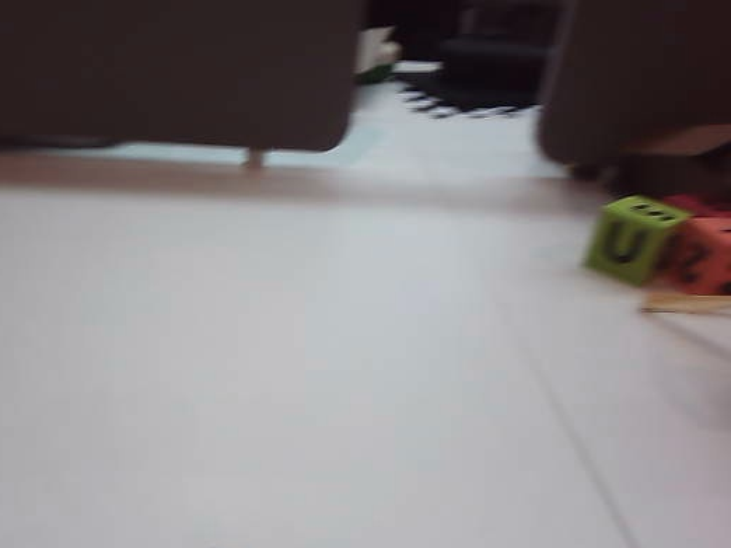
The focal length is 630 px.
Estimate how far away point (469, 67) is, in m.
1.081
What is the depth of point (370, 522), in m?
0.294
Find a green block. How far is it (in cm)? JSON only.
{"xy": [636, 224], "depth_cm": 49.8}
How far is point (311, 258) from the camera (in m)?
0.527
